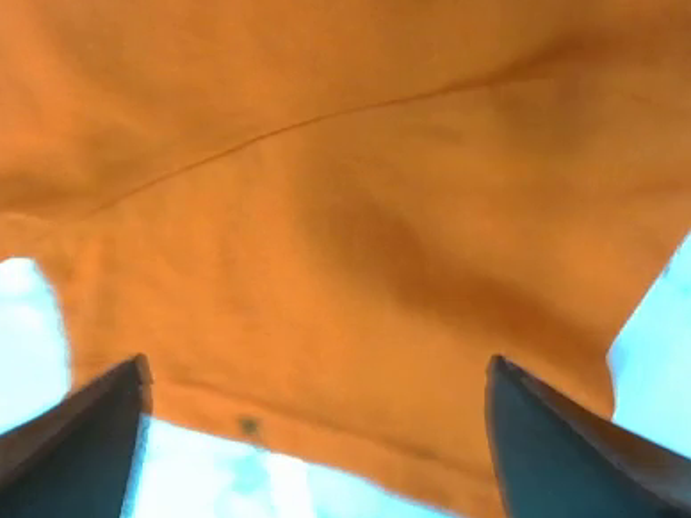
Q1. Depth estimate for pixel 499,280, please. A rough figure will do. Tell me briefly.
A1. In camera coordinates, pixel 499,280 has a depth of 20 centimetres.

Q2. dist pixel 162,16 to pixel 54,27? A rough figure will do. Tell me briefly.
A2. Pixel 162,16 and pixel 54,27 sit about 3 centimetres from each other.

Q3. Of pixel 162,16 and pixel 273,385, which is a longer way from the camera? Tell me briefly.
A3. Checking pixel 162,16 against pixel 273,385, the farther from the camera turns out to be pixel 273,385.

